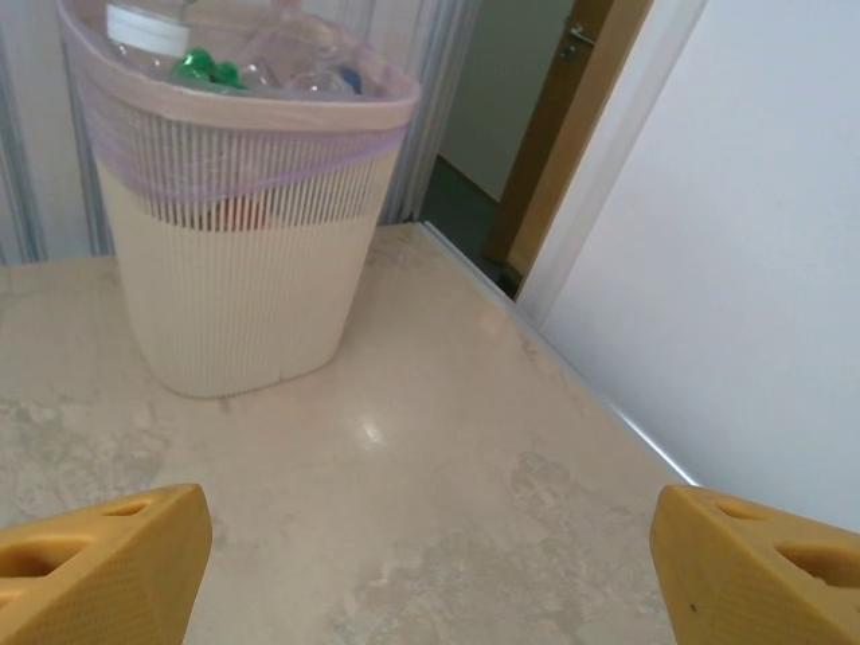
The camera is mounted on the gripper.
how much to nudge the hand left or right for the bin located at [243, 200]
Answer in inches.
Left by 5.3 in.
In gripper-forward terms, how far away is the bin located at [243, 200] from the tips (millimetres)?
306 mm.
